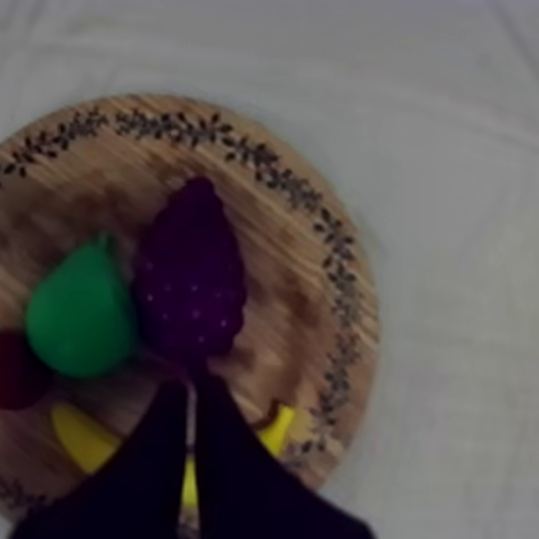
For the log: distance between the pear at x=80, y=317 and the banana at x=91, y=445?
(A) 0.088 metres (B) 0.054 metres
(A) 0.088 metres
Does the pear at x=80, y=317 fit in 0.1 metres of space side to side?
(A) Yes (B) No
(A) Yes
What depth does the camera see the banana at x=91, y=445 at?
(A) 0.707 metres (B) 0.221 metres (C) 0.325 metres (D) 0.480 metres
(C) 0.325 metres
